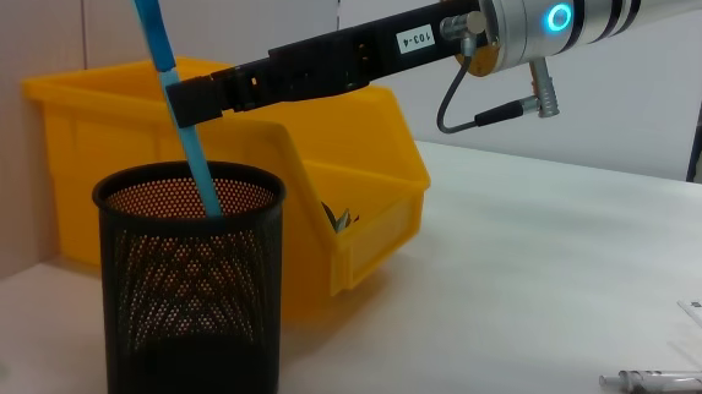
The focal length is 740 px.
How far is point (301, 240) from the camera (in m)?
0.398
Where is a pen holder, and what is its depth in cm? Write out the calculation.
Position in the image: (189, 301)
Opposite edges: (103, 300), (279, 300)
Apparent size = 279 − 103 = 176 px
True size ≈ 7.5 cm
Depth = focal length × true size / apparent size = 740 × 7.5 / 176 = 31.5 cm
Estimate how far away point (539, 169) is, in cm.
77.1
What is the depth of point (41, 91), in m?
0.446
